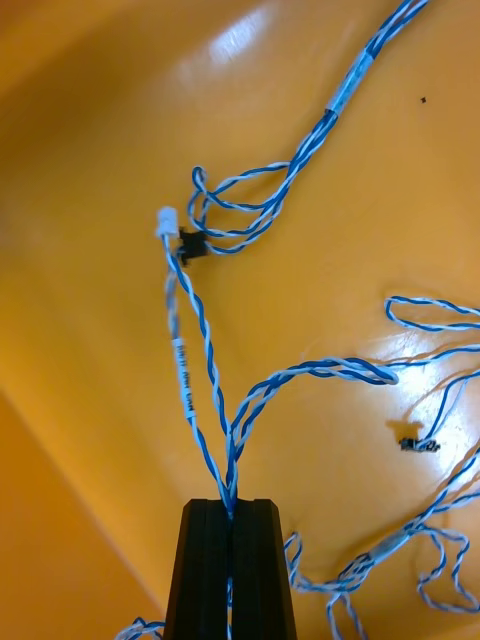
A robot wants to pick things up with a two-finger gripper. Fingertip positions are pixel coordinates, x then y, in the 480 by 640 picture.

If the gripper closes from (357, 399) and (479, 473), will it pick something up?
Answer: Yes

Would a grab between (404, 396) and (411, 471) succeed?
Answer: Yes

